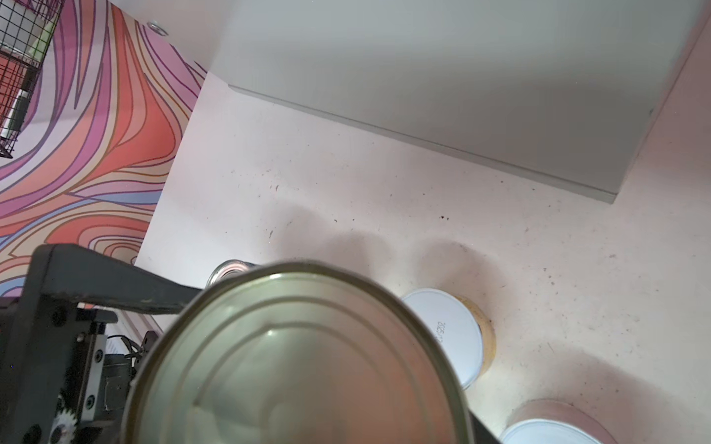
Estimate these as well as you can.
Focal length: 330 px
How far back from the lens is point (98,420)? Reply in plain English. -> Estimated at 0.069 metres.
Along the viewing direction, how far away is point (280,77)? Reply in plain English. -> Somewhere near 0.364 metres.
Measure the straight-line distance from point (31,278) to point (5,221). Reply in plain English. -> ~0.608 metres
